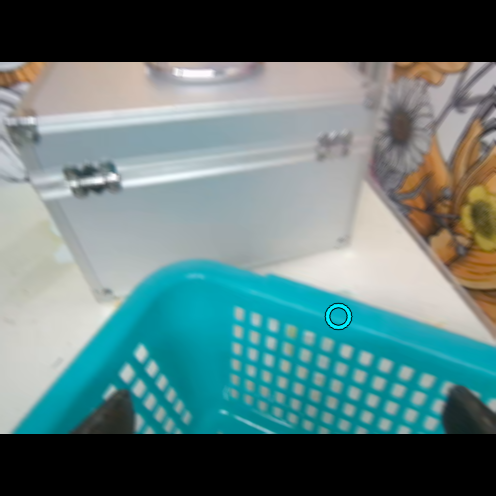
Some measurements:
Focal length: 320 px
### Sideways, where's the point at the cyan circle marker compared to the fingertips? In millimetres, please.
Right 27 millimeters.

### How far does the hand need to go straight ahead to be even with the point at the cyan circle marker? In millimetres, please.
Approx. 75 millimeters.

